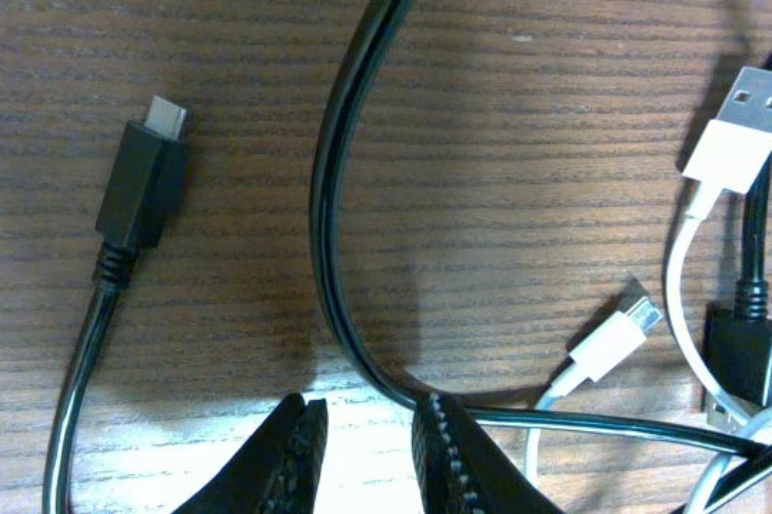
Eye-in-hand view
The horizontal and vertical correction to target the plug located at (x=746, y=341) is 3.8 inches right and 0.0 inches up.
The fingertips would come level with the plug located at (x=746, y=341) after a forward move of 1.0 inches.
